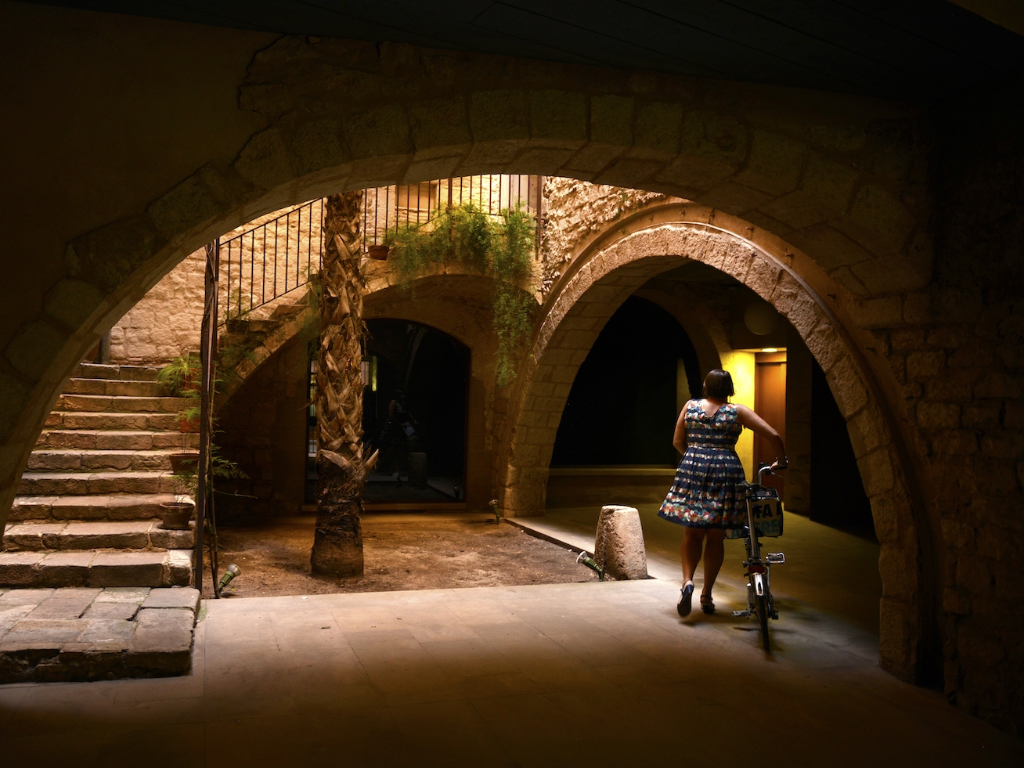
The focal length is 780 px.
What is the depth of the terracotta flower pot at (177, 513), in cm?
480.9
